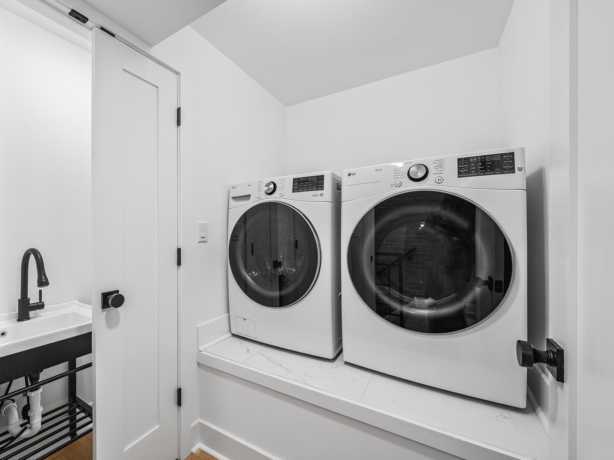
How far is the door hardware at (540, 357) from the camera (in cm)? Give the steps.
Opposite edges: (517, 360), (564, 360)
True span ~ 10.2 cm
Span in the image = 564 - 517 = 47 px
Focal length ~ 260 px
Distance from the camera = focal length * true span / span in the image = 260 * 10.2 / 47 = 56.4 cm
